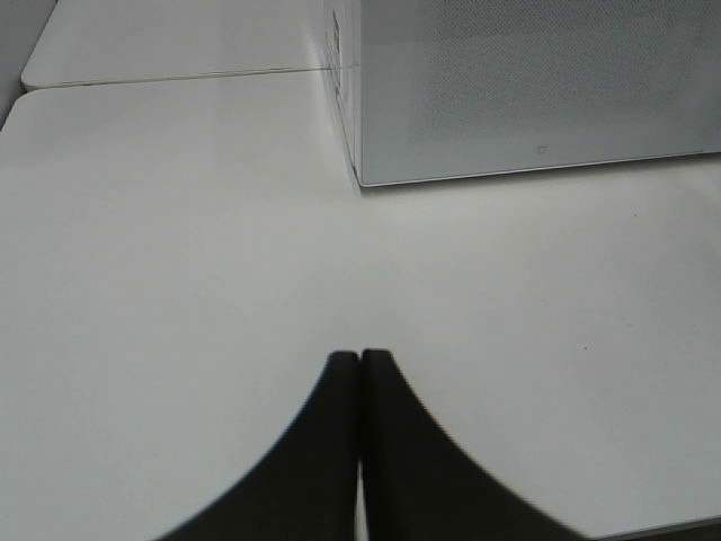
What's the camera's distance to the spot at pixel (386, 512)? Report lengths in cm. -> About 6.6 cm.
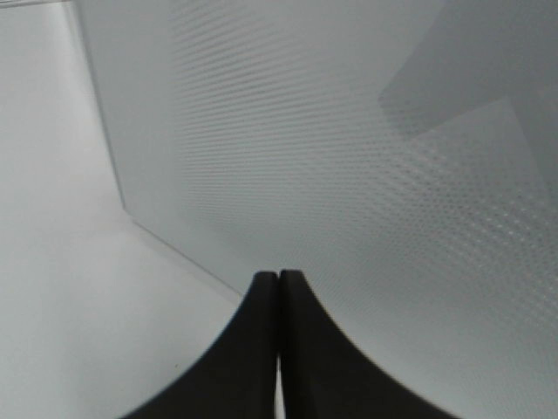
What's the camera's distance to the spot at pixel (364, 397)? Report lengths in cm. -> About 6.3 cm.
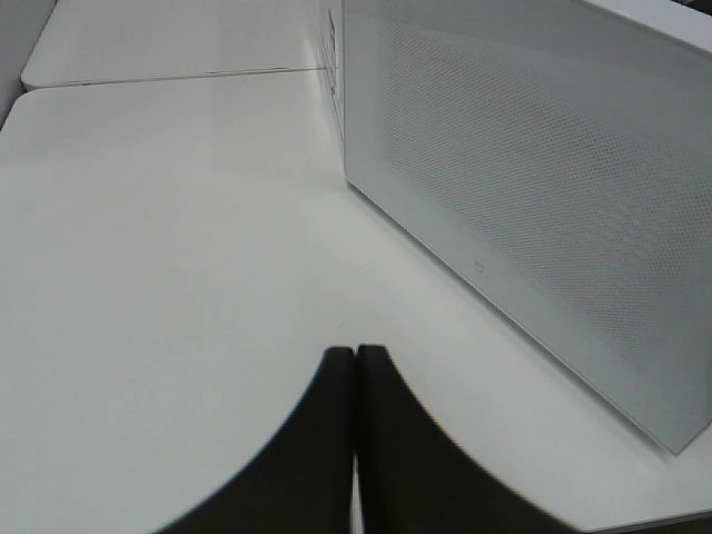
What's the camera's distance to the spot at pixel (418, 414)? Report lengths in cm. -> About 8.9 cm.
